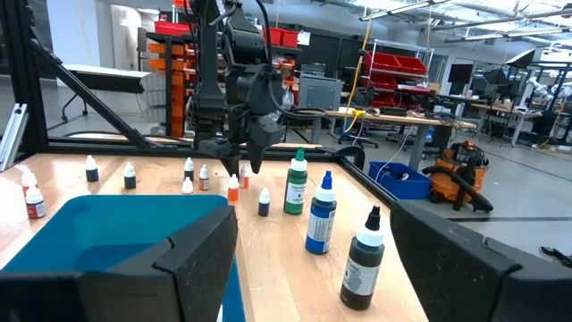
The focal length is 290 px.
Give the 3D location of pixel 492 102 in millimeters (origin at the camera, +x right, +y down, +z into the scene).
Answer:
(3230, -952, 4513)

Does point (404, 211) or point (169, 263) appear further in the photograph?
point (404, 211)

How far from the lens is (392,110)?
105.76 inches

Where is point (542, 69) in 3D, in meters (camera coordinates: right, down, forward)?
(4.055, -1.486, 4.553)

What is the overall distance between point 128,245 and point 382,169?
2.632 metres

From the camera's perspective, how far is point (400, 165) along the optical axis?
9.128ft

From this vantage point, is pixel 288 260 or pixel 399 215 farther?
pixel 288 260

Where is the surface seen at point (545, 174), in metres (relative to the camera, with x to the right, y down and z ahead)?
(3.505, 0.162, 3.879)

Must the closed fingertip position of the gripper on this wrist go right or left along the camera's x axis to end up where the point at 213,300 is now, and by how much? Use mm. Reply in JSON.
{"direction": "left", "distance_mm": 31}

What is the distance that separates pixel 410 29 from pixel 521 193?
2910 millimetres

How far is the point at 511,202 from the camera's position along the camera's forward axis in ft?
9.316

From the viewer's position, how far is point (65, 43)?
3458 mm

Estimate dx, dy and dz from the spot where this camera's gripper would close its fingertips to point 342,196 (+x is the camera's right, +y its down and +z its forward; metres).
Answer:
(0.105, 0.051, 0.491)

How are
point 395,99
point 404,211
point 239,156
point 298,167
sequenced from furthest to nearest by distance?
1. point 395,99
2. point 239,156
3. point 298,167
4. point 404,211

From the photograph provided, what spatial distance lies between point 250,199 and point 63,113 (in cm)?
391.6

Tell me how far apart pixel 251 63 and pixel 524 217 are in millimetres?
3050

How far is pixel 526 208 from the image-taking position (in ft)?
8.907

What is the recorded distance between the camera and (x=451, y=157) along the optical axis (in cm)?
263.4

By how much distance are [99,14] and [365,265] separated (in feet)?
14.651

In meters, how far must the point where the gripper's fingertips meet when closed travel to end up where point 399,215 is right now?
0.030

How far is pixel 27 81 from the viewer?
1.832ft

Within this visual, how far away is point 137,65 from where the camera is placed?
3867 mm

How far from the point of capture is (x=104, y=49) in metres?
3.630

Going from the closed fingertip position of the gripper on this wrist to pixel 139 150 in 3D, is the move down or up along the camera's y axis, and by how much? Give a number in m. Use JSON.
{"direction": "up", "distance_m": 0.047}

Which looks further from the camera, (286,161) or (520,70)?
(520,70)

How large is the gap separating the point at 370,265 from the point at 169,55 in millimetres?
2503

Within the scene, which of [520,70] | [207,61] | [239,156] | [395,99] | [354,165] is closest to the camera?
[239,156]
